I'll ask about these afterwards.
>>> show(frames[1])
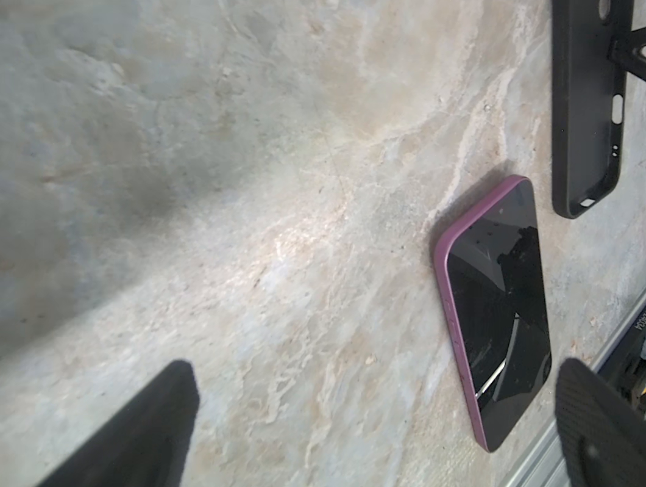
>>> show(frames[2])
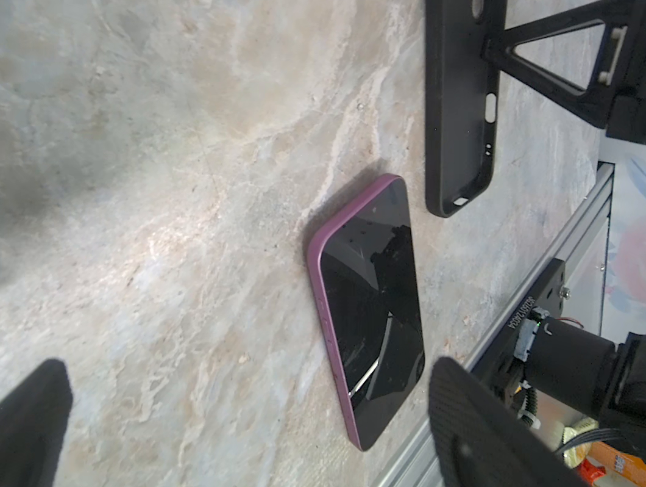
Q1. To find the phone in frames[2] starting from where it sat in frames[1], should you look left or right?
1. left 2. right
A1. 1

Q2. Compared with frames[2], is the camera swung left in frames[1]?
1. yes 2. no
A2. 1

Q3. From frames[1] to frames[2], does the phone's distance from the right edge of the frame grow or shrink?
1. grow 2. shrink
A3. 1

